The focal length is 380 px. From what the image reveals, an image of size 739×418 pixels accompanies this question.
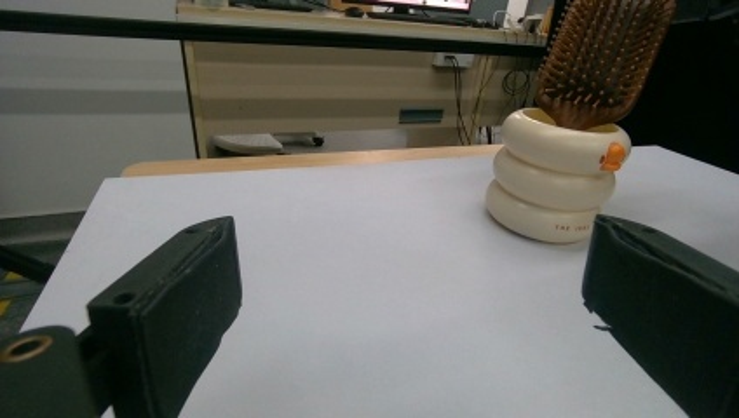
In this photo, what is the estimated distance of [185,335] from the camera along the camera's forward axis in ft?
0.227

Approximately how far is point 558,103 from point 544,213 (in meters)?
0.101

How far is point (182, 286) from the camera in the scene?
69 mm

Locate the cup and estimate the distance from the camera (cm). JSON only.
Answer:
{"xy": [558, 190], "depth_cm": 30.3}

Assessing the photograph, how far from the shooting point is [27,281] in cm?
112.3

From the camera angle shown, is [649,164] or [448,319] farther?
[649,164]

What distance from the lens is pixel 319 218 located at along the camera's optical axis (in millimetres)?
338

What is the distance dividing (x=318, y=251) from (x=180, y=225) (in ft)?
0.386

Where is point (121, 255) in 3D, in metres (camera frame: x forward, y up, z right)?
(0.269, -0.033, -0.179)

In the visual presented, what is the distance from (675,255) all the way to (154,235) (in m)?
0.316

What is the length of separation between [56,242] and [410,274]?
4.963 feet

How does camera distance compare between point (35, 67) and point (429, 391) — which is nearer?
point (429, 391)

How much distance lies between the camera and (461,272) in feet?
0.932

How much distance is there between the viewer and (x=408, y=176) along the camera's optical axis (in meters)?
0.437

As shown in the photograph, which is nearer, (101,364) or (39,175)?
(101,364)

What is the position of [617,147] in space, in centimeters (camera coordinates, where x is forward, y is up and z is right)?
(28.5, 4.7, 18.8)

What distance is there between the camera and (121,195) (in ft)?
1.127

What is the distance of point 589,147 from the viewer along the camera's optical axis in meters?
0.285
